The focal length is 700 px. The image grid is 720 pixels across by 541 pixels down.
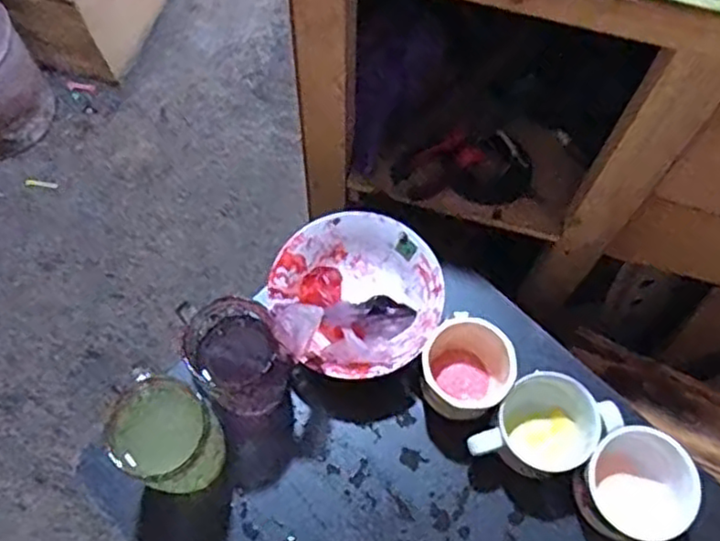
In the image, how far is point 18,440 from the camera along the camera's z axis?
1340 mm

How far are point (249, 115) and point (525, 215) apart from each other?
1023 mm

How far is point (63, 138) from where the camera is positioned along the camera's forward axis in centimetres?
160.5

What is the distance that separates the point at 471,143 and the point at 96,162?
3.582 feet

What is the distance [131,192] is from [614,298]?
1082 mm

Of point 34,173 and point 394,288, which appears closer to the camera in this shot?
point 394,288

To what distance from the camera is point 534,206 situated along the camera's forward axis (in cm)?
74.9

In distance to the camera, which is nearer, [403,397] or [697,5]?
[697,5]

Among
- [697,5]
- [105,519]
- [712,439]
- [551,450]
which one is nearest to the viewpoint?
[697,5]

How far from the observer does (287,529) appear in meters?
0.60

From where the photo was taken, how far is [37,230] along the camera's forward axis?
152.0cm

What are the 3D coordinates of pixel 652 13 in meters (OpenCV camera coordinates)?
(0.200, -0.175, 0.476)

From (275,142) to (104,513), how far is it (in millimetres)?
843

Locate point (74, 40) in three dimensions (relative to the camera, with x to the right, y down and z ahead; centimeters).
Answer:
(-63.8, -51.4, 155.9)

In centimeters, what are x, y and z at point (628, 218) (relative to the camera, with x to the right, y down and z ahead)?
(26.6, -5.1, 69.3)

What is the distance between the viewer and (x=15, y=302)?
1.45m

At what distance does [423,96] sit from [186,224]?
88.0 centimetres

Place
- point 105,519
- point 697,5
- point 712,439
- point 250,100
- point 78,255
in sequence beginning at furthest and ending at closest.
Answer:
point 250,100
point 78,255
point 105,519
point 712,439
point 697,5

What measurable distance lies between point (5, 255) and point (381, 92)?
1.09 metres

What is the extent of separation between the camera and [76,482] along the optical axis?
4.249 feet

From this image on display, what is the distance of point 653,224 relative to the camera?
0.70m

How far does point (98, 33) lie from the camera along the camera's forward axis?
1.58 m

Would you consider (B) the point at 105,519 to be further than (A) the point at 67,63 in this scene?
No
